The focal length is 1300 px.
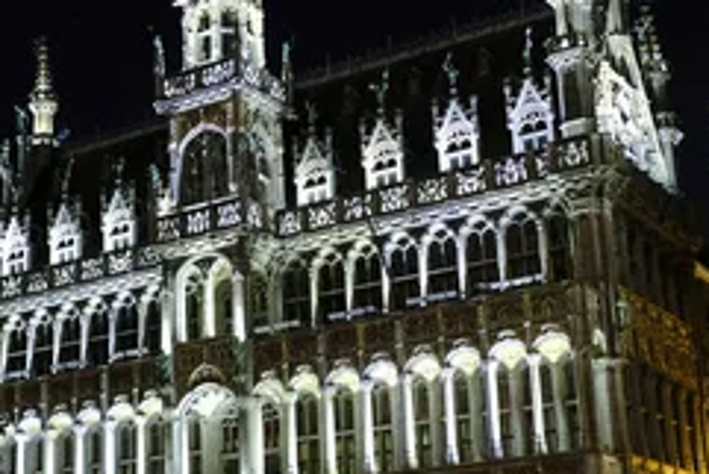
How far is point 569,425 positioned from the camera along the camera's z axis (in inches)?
1362

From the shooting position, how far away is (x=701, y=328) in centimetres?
4146

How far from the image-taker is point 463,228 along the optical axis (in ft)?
124

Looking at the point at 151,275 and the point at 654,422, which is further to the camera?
the point at 151,275

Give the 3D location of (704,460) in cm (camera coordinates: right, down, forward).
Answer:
(1023, 658, 3893)

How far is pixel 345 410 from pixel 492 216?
7.01m

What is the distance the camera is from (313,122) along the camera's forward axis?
43193 millimetres

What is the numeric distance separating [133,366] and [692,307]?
17.7 m

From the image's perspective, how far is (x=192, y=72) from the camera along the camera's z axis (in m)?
42.5

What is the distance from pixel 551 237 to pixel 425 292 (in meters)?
3.97

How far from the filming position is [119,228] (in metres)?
45.8

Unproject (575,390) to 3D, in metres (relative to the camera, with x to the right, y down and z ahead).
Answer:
(5.77, 4.03, 34.63)

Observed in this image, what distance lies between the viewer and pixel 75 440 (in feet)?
139

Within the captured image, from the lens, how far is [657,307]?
1500 inches

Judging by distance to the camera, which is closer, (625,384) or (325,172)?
(625,384)

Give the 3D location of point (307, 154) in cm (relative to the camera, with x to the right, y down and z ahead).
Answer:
(-154, -265, 4210)

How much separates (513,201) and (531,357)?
464 centimetres

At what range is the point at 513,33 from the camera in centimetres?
4219

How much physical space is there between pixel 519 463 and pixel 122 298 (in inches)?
635

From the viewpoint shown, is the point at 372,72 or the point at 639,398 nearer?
the point at 639,398

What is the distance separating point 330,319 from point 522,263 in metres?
5.88
